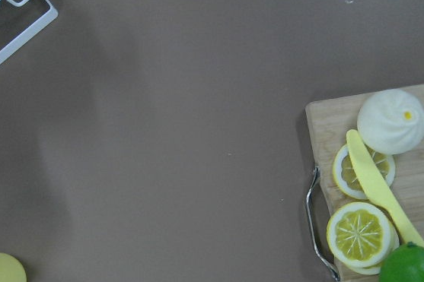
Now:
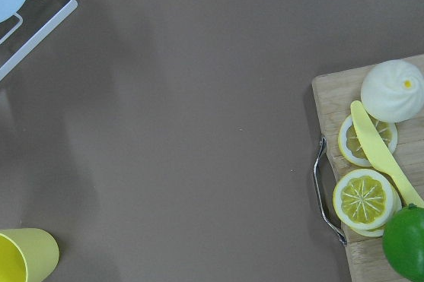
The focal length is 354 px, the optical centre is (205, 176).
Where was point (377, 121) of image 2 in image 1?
[374, 152]
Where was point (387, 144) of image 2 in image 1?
[385, 177]
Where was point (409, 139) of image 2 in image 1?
[407, 171]
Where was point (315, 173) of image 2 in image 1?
[307, 204]
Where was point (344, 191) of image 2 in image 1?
[339, 225]
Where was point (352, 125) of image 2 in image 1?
[347, 155]
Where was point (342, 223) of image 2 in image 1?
[336, 259]
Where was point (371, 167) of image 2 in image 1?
[368, 200]
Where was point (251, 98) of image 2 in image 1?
[242, 121]
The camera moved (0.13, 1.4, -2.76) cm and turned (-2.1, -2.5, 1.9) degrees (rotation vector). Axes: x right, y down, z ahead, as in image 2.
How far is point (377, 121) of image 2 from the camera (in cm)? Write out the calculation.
Match in image 1: (374, 152)
Lens distortion: small
Corrected for the turn = (374, 152) rotated by (2.1, 2.5, -1.9) degrees = (393, 132)
Shift in x = 393 - 377 = 16 px
Pixels from centre = 393 - 205 = 188 px
Depth = (focal length · move right - pixels from centre · move ahead) / shift = (354 · 0.13 - 188 · (-2.76)) / 16 = (46.02 - (-518.88)) / 16 = 564.9 / 16 = 35.3 cm
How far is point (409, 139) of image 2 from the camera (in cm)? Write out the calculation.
Match in image 1: (407, 171)
Lens distortion: small
Corrected for the turn = (407, 171) rotated by (2.1, 2.5, -1.9) degrees = (428, 151)
Shift in x = 428 - 409 = 19 px
Pixels from centre = 428 - 205 = 223 px
Depth = (focal length · move right - pixels from centre · move ahead) / shift = (354 · 0.13 - 223 · (-2.76)) / 19 = (46.02 - (-615.48)) / 19 = 661.5 / 19 = 34.8 cm
